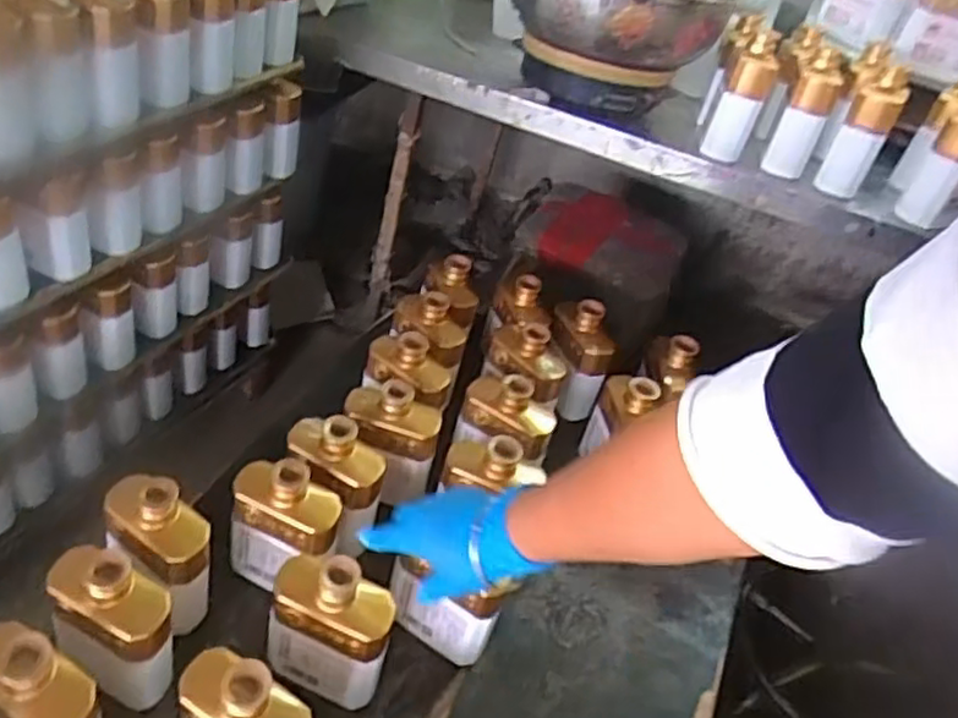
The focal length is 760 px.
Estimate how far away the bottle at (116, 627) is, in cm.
69.1
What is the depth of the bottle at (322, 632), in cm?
71.4
